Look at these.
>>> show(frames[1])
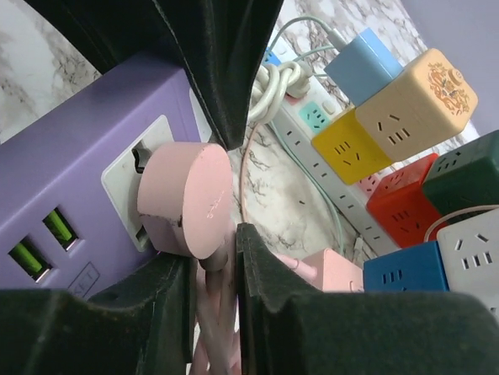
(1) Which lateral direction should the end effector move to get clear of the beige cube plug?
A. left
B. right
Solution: A
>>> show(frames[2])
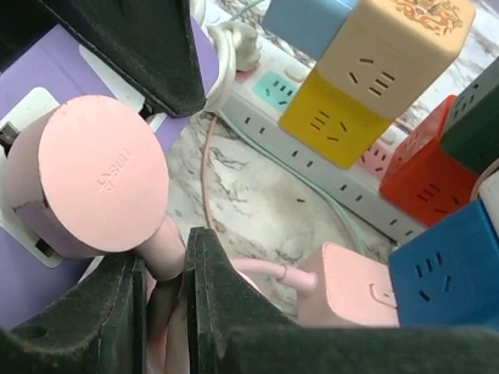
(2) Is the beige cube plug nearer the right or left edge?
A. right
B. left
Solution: A
